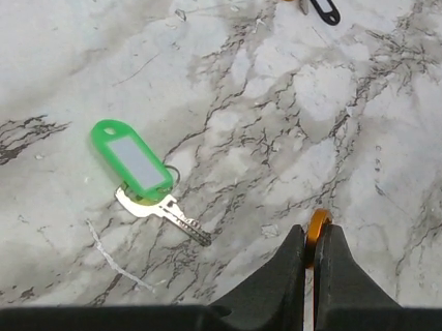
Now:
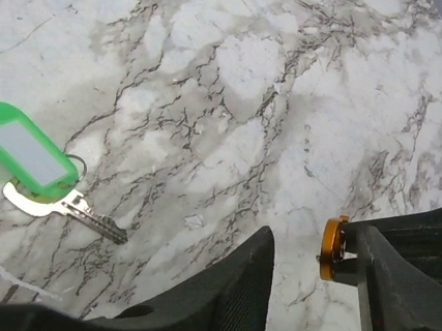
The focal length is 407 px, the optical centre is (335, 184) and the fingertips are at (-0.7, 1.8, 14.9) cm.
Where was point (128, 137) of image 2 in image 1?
[215, 152]
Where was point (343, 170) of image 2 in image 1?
[414, 190]
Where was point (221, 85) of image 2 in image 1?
[297, 108]
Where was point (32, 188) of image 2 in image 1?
[137, 192]
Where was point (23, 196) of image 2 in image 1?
[129, 199]
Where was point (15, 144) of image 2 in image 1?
[126, 155]
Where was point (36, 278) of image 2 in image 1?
[136, 270]
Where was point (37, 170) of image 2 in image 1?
[142, 176]
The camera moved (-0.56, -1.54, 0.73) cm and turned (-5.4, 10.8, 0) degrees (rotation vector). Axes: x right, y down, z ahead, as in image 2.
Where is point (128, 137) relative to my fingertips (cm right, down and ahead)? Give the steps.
In image 1: (215, 152)
Lens distortion: small
Corrected for the turn = (215, 152) rotated by (5.4, -10.8, 0) degrees = (123, 109)
Disparity in y = 109 − 137 = -28 px
Pixels from centre = 109 − 184 = -75 px
Depth = (focal length × move down − pixels from centre × move ahead) ÷ disparity = (407 × (-1.54) − (-75) × 0.73) ÷ (-28) = (-626.78 − (-54.75)) ÷ (-28) = -572.03 ÷ (-28) = 20.4 cm
Right of the camera = (x − centre x) × depth ÷ focal length = (128 − 335) × 20.4 ÷ 407 = -10.4 cm
Down from the camera = (y − centre y) × depth ÷ focal length = (137 − 184) × 20.4 ÷ 407 = -2.4 cm
From the fingertips = (right, down, depth) − fingertips = (-10.4, -2.4, 20.4) − (-0.7, 1.8, 14.9) = (-9.7, -4.2, 5.5) cm
Between the fingers? no
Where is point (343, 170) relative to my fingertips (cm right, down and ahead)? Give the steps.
In image 1: (414, 190)
Lens distortion: small
Corrected for the turn = (414, 190) rotated by (5.4, -10.8, 0) degrees = (336, 152)
Disparity in y = 152 − 170 = -18 px
Pixels from centre = 152 − 184 = -32 px
Depth = (focal length × move down − pixels from centre × move ahead) ÷ disparity = (407 × (-1.54) − (-32) × 0.73) ÷ (-18) = (-626.78 − (-23.36)) ÷ (-18) = -603.42 ÷ (-18) = 33.5 cm
Right of the camera = (x − centre x) × depth ÷ focal length = (343 − 335) × 33.5 ÷ 407 = 0.7 cm
Down from the camera = (y − centre y) × depth ÷ focal length = (170 − 184) × 33.5 ÷ 407 = -1.2 cm
From the fingertips = (right, down, depth) − fingertips = (0.7, -1.2, 33.5) − (-0.7, 1.8, 14.9) = (1.4, -3.0, 18.6) cm
Between the fingers? no
